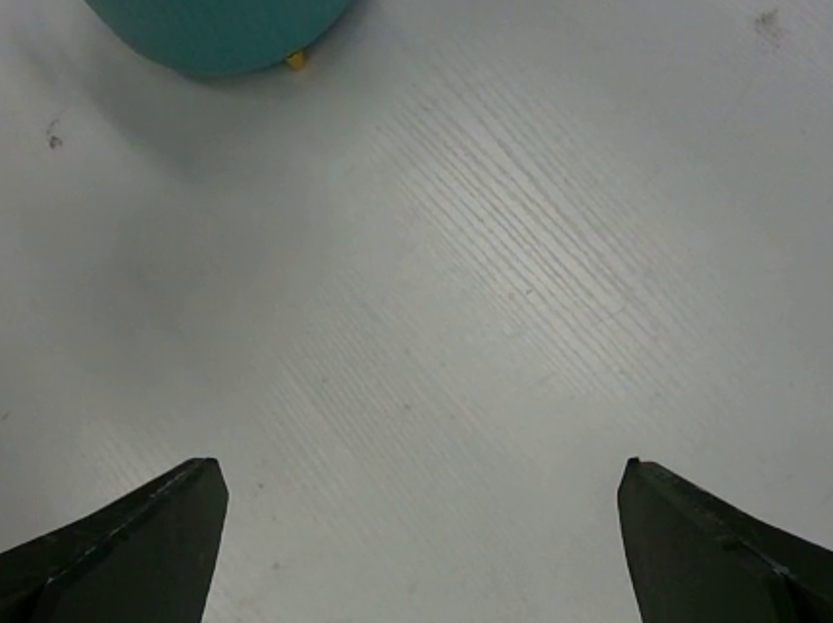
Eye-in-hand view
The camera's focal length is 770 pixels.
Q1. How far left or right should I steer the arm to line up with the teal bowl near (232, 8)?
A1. left 8.1 centimeters

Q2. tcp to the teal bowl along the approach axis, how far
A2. 24.9 centimeters

